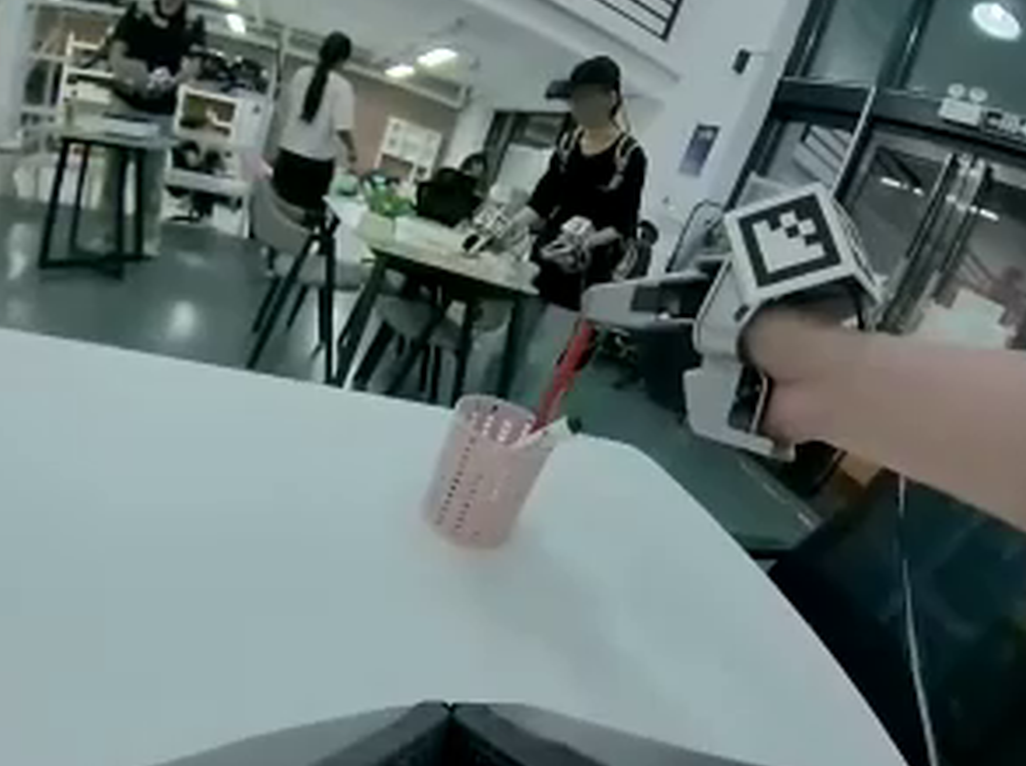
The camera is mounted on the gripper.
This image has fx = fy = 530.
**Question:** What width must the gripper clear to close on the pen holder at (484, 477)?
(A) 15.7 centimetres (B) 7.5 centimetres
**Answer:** B

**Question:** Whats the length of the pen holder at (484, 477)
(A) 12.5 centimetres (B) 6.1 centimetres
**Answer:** A

